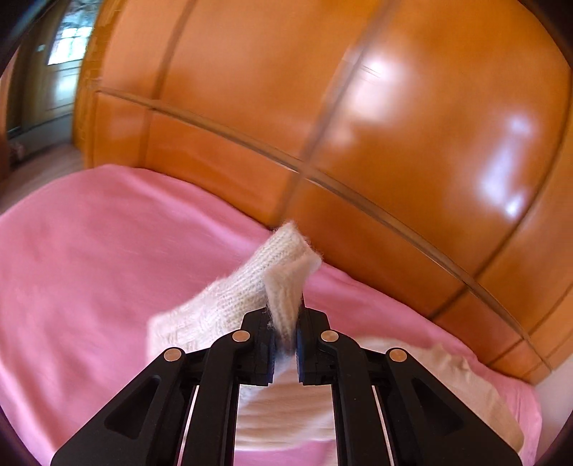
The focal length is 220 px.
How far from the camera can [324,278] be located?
1.183ft

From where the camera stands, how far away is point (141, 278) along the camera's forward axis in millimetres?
231

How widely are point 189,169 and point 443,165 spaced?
1.585 ft

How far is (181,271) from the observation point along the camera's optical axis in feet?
0.873

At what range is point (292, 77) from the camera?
0.269 meters

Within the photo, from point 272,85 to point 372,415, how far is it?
0.381m

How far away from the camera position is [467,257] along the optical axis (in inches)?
12.21

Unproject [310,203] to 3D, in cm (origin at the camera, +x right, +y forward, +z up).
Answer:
(4.1, 38.3, 6.1)

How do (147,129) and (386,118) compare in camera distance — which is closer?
(386,118)

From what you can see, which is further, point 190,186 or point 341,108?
point 190,186

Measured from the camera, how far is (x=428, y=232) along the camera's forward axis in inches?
12.74

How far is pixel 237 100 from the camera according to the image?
0.322m

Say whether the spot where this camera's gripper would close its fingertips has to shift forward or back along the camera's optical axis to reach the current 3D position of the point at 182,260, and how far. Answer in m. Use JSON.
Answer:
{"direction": "forward", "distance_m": 0.149}

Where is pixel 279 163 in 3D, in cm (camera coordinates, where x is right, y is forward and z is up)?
(-1.4, 36.5, 12.9)

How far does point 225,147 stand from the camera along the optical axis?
38.2cm

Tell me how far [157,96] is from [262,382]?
0.557m

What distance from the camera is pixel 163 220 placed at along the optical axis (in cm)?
31.3

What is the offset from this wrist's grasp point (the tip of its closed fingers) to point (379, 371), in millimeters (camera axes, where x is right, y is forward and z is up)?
(33, -68, -12)

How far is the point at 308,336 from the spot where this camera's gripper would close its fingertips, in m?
0.052

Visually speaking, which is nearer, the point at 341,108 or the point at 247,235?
the point at 341,108

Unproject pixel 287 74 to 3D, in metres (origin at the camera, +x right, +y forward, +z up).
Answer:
(0.000, 0.268, 0.250)

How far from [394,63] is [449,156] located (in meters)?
0.159

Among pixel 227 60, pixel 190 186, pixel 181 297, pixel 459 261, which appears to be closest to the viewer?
pixel 181 297

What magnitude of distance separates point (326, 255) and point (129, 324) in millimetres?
352

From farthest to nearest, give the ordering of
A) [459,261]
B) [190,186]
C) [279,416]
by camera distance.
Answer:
[190,186]
[459,261]
[279,416]

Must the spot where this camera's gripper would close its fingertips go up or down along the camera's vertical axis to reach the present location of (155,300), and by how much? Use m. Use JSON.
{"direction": "down", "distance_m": 0.038}

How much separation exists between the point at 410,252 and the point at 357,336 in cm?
18.0
